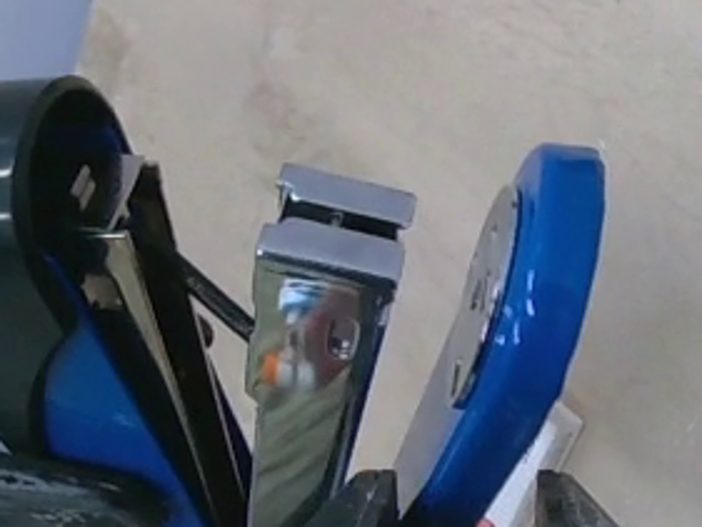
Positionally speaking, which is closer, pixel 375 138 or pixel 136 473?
pixel 136 473

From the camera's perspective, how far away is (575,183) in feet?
0.369

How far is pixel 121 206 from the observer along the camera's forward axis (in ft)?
0.408

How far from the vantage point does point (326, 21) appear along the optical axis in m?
0.406

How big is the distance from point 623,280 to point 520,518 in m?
0.082

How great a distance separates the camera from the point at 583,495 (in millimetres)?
126

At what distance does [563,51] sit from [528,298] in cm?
21.8

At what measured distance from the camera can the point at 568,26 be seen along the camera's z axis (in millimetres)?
311

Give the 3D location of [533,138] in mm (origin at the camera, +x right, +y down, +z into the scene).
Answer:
(60, -40, 321)

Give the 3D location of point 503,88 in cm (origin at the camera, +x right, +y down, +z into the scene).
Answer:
(5.1, -5.8, 33.1)

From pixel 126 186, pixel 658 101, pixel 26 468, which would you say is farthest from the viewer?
pixel 658 101

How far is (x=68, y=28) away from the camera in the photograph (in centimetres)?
59.6

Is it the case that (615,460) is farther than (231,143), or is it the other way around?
(231,143)

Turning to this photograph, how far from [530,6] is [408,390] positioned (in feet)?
0.463

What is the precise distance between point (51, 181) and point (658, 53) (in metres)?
0.213

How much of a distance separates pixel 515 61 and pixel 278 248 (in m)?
0.226

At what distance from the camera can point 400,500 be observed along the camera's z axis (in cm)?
14.1

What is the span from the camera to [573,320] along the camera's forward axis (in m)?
0.111

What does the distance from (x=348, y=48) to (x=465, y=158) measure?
8.0cm

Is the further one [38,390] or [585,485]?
[585,485]

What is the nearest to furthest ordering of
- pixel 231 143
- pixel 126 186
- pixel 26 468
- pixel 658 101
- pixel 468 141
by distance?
pixel 126 186, pixel 26 468, pixel 658 101, pixel 468 141, pixel 231 143

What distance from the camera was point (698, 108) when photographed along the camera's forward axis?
0.274 m

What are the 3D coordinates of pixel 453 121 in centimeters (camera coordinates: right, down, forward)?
(3.6, -4.9, 34.9)
